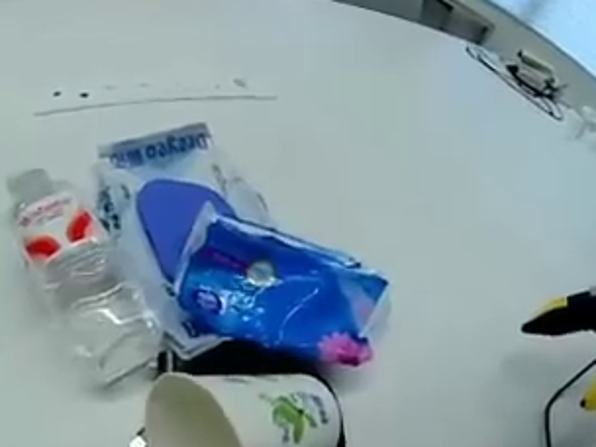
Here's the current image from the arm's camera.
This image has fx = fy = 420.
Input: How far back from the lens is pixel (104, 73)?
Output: 45.7 cm
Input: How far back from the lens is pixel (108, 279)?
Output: 21.2 cm
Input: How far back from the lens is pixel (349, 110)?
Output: 55.7 cm
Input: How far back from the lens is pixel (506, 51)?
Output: 216.0 cm
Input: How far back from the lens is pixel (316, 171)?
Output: 42.5 cm
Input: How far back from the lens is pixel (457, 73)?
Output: 95.5 cm
